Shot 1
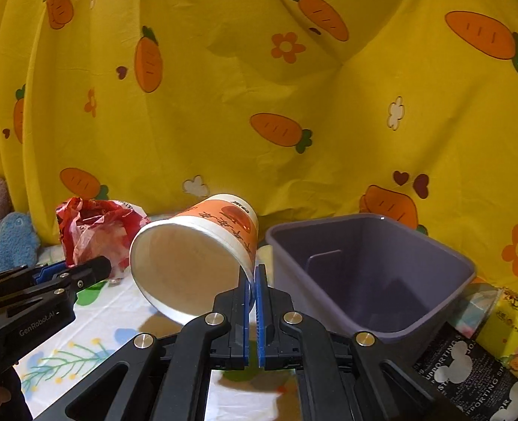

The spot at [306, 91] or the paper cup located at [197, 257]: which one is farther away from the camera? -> The spot at [306, 91].
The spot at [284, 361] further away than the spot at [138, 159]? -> Nope.
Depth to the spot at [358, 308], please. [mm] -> Around 403 mm.
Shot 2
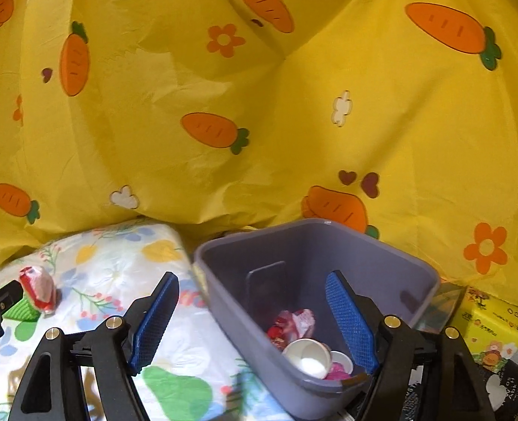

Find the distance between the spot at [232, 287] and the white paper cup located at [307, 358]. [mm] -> Around 149 mm.
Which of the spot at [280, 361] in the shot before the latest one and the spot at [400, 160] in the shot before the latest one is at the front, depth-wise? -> The spot at [280, 361] in the shot before the latest one.
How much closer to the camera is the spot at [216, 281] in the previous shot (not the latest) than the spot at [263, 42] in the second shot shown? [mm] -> 289 mm.
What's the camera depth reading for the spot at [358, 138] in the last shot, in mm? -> Around 368 mm.
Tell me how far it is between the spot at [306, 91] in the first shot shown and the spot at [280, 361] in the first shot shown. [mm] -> Around 586 mm.
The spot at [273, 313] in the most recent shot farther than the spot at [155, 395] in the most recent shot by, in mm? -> Around 213 mm.
